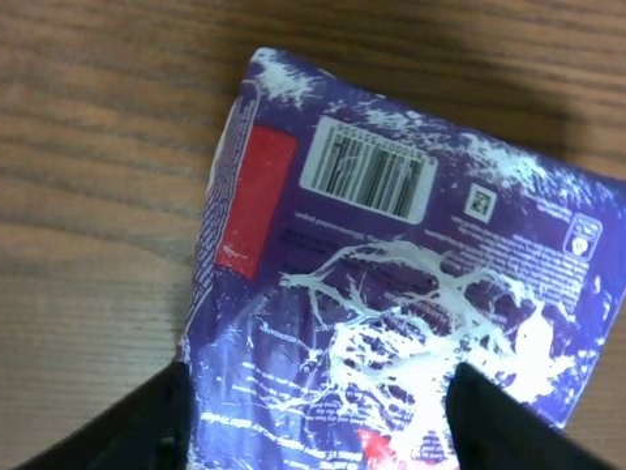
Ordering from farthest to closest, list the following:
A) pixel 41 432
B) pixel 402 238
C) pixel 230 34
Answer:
pixel 41 432 > pixel 230 34 > pixel 402 238

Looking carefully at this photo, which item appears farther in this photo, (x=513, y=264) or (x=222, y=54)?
(x=222, y=54)

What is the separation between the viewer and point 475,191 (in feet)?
0.354

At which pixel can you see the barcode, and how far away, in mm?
[371, 170], 103 mm

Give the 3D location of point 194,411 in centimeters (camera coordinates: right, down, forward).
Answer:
(-3.0, 4.5, 10.9)

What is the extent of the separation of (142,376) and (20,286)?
0.058 m

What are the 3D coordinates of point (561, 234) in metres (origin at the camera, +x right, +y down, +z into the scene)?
(0.068, 0.000, 0.114)

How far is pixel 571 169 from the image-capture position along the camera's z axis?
0.386 feet

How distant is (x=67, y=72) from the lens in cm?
14.9

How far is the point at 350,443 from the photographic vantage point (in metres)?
0.114

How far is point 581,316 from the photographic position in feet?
0.386

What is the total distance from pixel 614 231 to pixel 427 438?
0.255ft

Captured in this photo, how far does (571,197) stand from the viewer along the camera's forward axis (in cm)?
11.4

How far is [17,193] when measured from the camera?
155 mm

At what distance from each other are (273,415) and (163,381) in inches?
1.53

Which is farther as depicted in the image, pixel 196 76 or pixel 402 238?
pixel 196 76

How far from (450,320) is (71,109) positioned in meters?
0.146

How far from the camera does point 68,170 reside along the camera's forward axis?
15.5 centimetres
